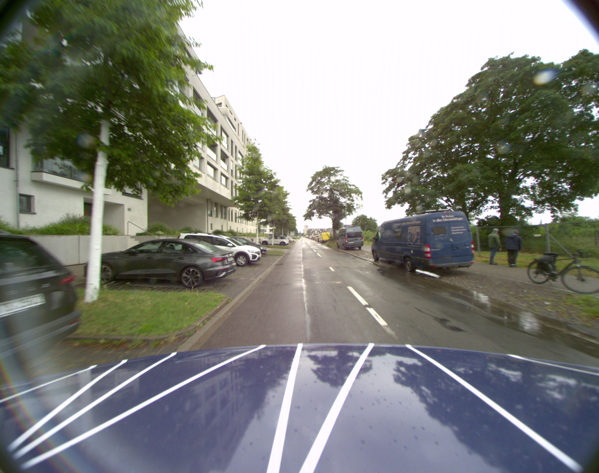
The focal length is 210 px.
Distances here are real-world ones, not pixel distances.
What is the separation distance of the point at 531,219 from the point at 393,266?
45.8 ft

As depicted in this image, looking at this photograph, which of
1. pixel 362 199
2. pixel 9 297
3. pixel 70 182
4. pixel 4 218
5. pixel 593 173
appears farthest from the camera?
pixel 362 199

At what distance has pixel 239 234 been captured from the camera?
3390 centimetres

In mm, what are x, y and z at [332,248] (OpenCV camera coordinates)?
(4675, 1374, 31042)

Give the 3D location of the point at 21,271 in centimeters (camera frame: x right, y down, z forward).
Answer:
(-286, 34, 215)

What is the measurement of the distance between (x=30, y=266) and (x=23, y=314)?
0.75 metres

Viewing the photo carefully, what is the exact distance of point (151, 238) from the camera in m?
14.7

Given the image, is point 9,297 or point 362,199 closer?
point 9,297

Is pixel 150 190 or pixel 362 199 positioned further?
pixel 362 199

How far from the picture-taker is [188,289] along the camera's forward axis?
20.5ft

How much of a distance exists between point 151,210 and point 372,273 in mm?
30302

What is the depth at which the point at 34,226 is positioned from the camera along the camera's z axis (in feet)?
32.3

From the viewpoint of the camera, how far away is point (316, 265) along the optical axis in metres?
12.2

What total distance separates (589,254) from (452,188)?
8814 millimetres

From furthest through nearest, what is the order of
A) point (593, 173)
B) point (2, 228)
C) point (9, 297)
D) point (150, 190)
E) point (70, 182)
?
point (593, 173) → point (70, 182) → point (2, 228) → point (150, 190) → point (9, 297)

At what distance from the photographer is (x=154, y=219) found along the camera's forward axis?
28.6 meters

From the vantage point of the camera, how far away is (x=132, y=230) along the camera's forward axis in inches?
607

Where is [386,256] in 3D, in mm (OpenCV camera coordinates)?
(4960, 1026, 12174)

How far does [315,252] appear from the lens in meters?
22.5

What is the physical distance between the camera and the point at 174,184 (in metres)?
5.77

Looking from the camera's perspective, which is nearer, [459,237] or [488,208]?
[459,237]

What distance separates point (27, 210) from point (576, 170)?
3361 centimetres

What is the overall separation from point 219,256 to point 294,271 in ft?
15.0
